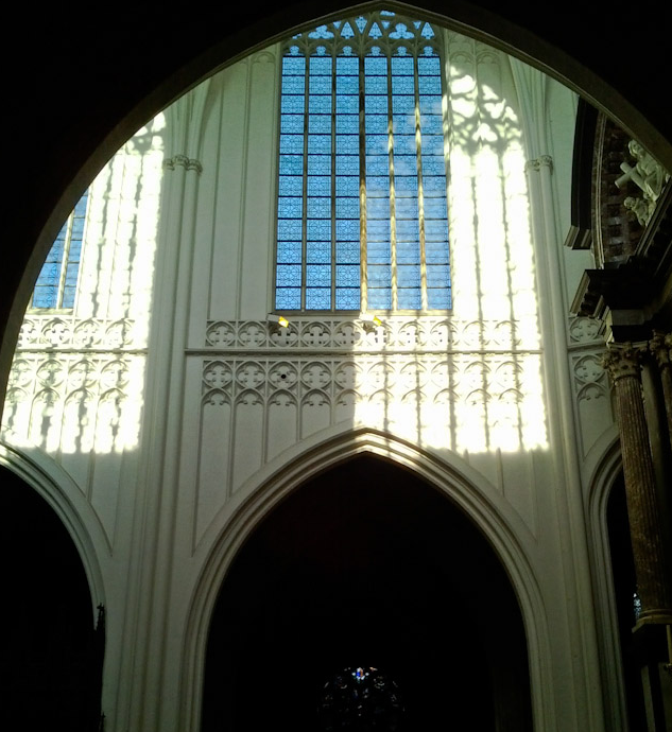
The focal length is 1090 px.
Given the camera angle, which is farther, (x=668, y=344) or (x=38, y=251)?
(x=668, y=344)

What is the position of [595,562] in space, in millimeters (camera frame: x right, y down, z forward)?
(2747, 2088, 11595)

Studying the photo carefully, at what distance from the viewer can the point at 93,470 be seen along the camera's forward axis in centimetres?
1224

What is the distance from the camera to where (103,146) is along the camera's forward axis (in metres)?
4.36

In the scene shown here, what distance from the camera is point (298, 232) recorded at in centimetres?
1395

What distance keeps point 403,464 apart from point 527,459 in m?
1.38

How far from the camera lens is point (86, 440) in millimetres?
12393

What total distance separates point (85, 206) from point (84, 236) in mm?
560

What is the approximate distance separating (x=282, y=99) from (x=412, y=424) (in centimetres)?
508

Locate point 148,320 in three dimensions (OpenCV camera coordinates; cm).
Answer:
(-224, -54, 1300)

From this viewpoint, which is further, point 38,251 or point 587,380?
point 587,380

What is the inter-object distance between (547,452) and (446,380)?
1416 millimetres

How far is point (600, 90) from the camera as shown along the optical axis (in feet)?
14.8

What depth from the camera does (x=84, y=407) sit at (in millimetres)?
12555

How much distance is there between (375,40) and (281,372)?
5.34 metres

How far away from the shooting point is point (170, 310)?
42.3 feet

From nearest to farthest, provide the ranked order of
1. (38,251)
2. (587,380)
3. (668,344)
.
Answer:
(38,251), (668,344), (587,380)

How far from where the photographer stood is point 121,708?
11.1m

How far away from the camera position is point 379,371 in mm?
12735

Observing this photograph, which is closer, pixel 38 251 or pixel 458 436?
pixel 38 251

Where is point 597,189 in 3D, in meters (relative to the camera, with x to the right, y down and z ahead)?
(2.62, -1.77, 10.96)

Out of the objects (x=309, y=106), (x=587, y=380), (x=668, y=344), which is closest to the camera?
(x=668, y=344)

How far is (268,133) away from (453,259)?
3031 millimetres
